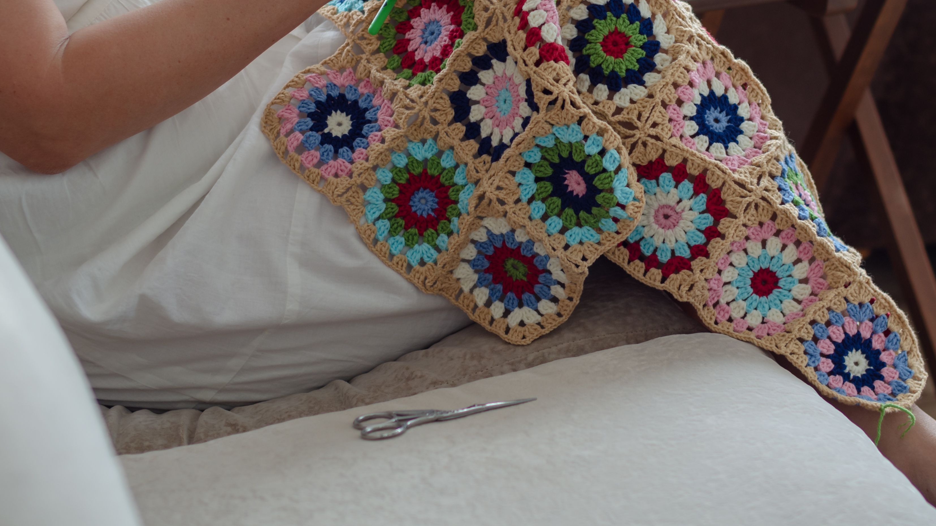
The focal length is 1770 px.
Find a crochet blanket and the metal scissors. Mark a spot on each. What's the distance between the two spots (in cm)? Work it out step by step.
Crochet blanket: at (580, 158), depth ≈ 122.9 cm
Metal scissors: at (418, 418), depth ≈ 117.2 cm
Gap across the image ≈ 20.0 cm
Depth gap = 122.9 - 117.2 = 5.7 cm
Total distance = √(gap across the image² + depth gap²) = √(20.0² + 5.7²) = 20.8 cm
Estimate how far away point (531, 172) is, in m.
1.248
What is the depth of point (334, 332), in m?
1.282
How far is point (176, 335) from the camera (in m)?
1.254
